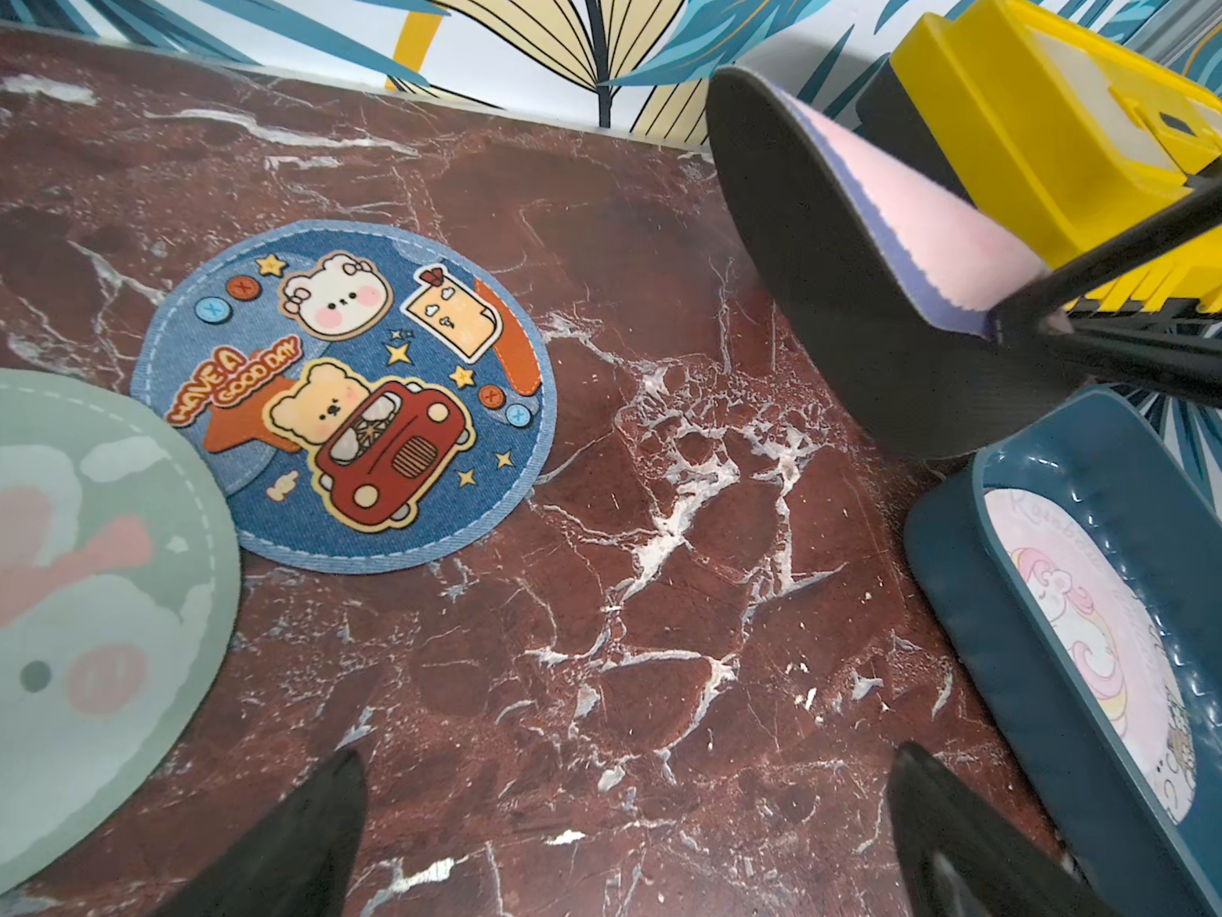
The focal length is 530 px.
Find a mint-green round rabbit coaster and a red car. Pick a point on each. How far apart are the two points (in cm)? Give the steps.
Mint-green round rabbit coaster: at (31, 620), depth ~ 18.0 cm
Red car: at (402, 452), depth ~ 25.0 cm
Offset across the image ~ 11.2 cm
Depth offset = 25.0 - 18.0 = 7.0 cm
Straight-line distance = sqrt(offset across the image**2 + depth offset**2) = sqrt(11.2**2 + 7.0**2) = 13.2 cm
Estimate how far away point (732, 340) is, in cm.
36.7
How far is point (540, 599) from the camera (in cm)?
24.9
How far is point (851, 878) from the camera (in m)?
0.252
